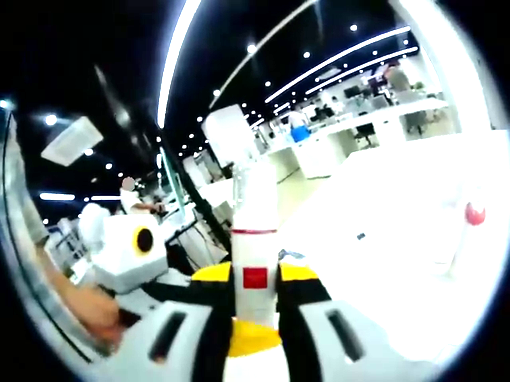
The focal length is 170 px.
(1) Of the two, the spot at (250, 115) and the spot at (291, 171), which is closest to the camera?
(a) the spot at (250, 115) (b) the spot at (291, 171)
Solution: (b) the spot at (291, 171)
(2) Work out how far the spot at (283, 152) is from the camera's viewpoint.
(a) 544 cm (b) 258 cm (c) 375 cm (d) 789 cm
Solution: (c) 375 cm
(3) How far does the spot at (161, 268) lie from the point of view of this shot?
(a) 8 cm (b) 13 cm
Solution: (b) 13 cm
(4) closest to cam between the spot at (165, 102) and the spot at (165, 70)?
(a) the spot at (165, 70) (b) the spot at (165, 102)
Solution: (a) the spot at (165, 70)
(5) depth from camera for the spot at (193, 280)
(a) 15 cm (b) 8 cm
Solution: (b) 8 cm
